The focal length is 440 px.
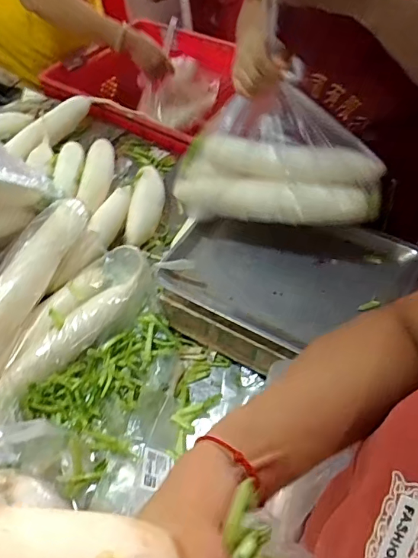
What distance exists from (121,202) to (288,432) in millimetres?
644

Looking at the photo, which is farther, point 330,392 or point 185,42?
point 185,42

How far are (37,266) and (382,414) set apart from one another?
0.57m

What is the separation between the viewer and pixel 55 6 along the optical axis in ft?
3.54

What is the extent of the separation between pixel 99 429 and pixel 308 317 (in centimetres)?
33.7

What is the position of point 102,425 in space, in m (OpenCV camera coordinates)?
(-0.148, 0.203, 0.610)

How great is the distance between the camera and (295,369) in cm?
33.0

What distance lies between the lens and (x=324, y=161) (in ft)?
1.99

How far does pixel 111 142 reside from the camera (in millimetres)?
1031

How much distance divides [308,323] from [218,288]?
5.59 inches

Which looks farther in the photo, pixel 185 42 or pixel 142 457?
pixel 185 42

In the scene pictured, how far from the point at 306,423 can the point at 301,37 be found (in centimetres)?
54.4

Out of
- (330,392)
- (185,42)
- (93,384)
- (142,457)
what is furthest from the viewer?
(185,42)

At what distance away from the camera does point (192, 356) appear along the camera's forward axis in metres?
0.69

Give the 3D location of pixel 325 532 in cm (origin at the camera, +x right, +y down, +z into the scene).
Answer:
(8.3, 17.9, 31.2)

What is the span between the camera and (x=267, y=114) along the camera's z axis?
0.61 m

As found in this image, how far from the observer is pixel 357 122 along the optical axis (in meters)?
0.70

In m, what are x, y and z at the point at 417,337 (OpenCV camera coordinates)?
(0.161, 0.046, 0.341)

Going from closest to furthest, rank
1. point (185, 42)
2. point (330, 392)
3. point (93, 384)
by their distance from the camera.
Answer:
point (330, 392) < point (93, 384) < point (185, 42)

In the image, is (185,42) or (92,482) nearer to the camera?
(92,482)

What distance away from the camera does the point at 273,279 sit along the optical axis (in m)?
0.66

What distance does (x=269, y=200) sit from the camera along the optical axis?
636mm

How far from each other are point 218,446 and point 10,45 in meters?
1.45
